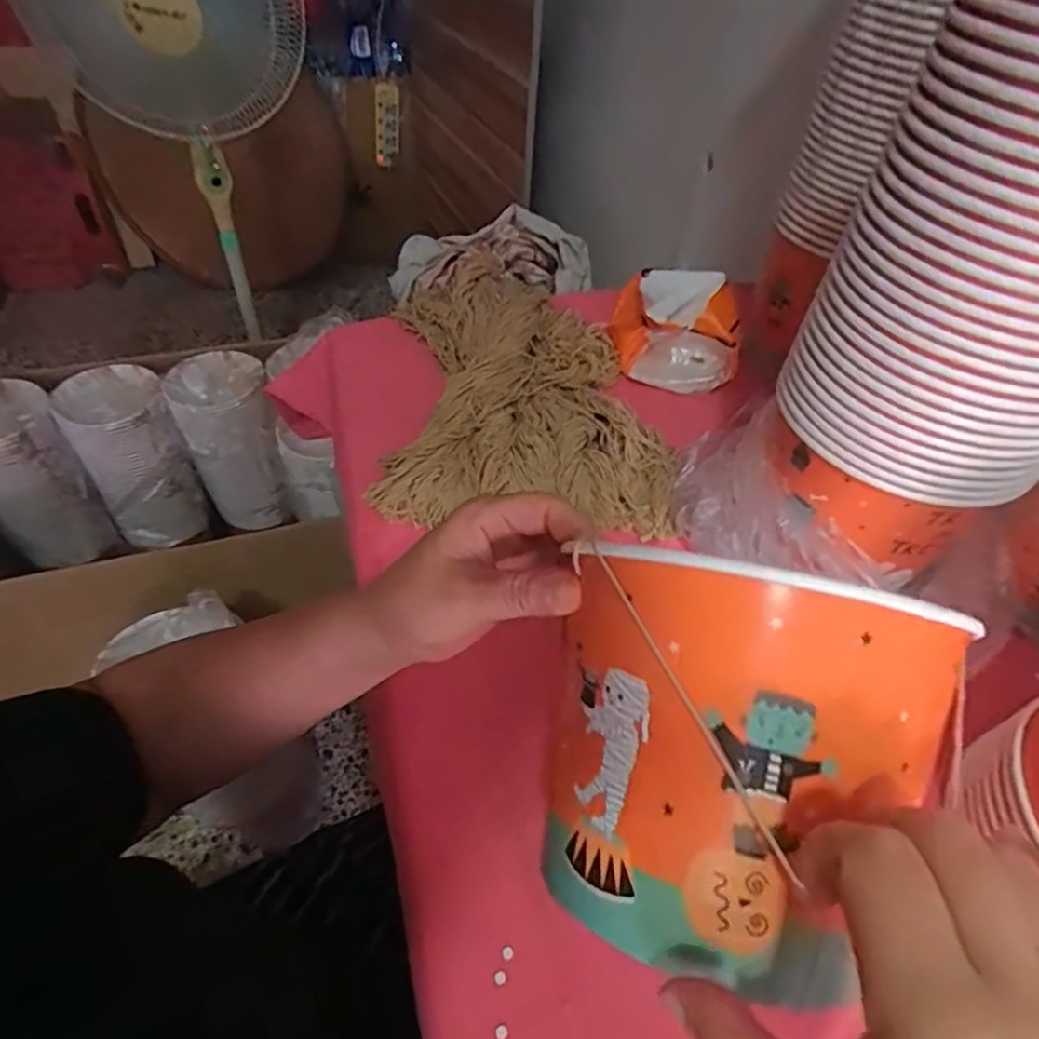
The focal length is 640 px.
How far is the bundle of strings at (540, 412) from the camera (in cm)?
58.4
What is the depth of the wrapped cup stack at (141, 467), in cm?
115.6
